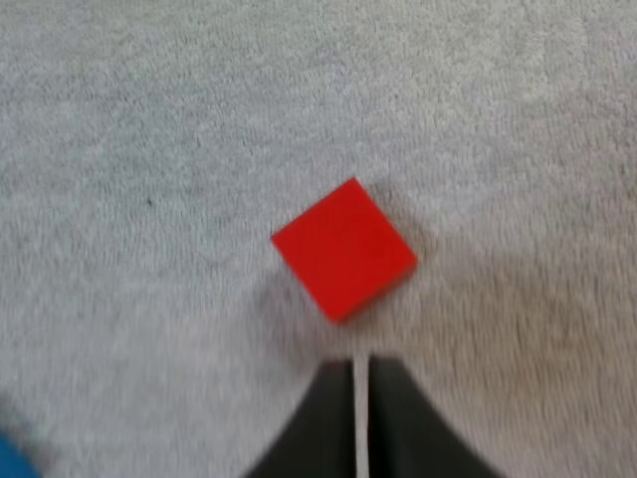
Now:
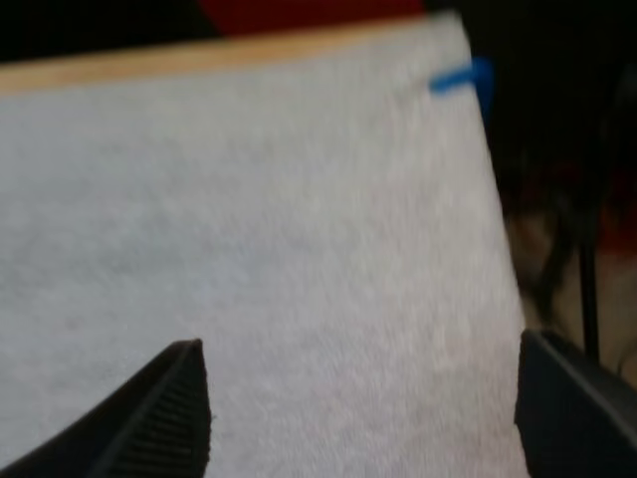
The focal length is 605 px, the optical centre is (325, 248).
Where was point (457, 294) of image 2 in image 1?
out of view
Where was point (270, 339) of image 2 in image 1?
[254, 37]
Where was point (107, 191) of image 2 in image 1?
out of view
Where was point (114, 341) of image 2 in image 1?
[13, 38]
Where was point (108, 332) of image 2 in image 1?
[3, 24]
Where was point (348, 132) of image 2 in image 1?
out of view
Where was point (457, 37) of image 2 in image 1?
out of view
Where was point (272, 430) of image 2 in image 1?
[260, 175]
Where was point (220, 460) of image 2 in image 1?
[183, 215]
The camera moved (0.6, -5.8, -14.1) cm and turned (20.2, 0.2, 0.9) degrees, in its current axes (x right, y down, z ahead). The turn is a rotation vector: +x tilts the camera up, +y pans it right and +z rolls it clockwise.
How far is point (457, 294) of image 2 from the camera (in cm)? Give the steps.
Match in image 1: out of view, so can't triangulate
Depth ≈ 43.1 cm
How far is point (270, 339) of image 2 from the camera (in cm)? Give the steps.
Match in image 1: (254, 37)
Lens distortion: small
Corrected for the turn = (254, 37) rotated by (-20.2, -0.2, -0.9) degrees = (254, 259)
Shift in y = 259 − 339 = -80 px
Pixels from centre = 259 − 248 = 11 px
Depth = (focal length × move down − pixels from centre × move ahead) ÷ shift = (605 × (-5.8) − 11 × (-14.1)) ÷ (-80) = (-3509 − (-155.1)) ÷ (-80) = -3353.9 ÷ (-80) = 41.9 cm
